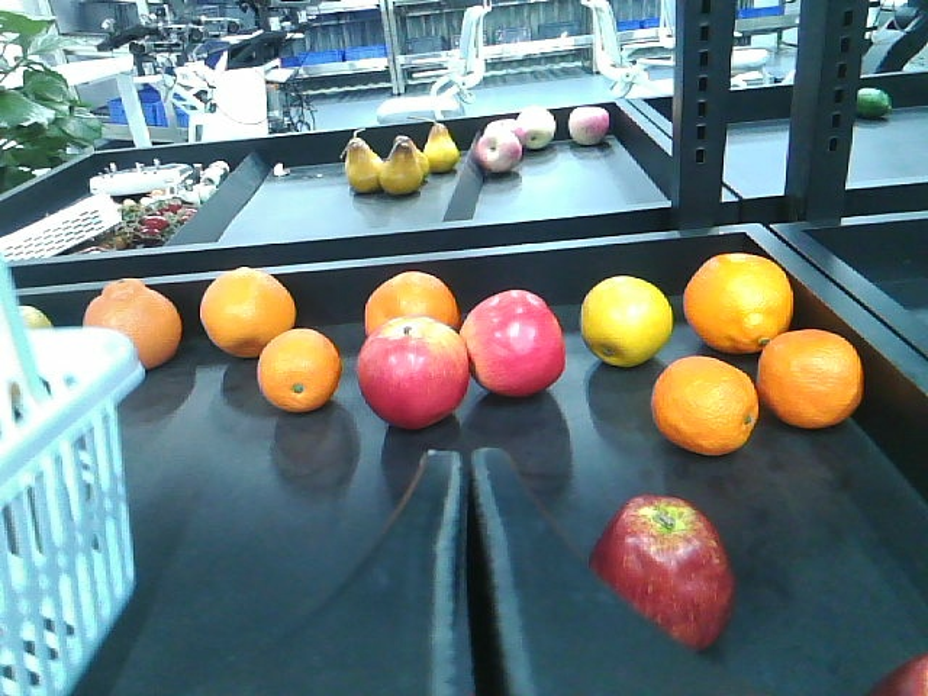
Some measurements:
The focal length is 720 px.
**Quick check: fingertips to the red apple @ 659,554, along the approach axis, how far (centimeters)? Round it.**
19 centimeters.

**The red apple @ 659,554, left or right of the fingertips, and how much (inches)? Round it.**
Right 4 inches.

